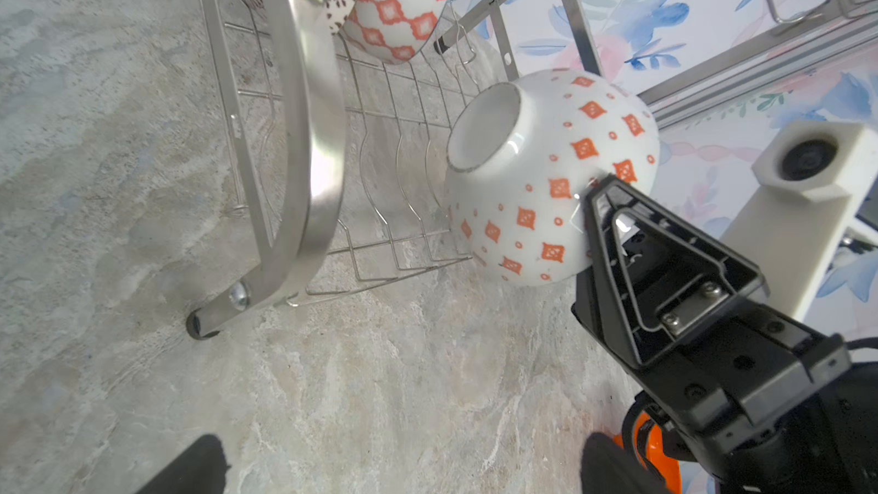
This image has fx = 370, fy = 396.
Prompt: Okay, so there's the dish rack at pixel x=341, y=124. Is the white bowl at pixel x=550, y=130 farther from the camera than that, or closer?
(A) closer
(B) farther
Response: (B)

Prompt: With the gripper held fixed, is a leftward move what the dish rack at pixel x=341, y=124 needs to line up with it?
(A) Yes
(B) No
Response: (B)

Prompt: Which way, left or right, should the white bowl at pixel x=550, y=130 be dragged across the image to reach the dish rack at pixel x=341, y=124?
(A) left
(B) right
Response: (A)

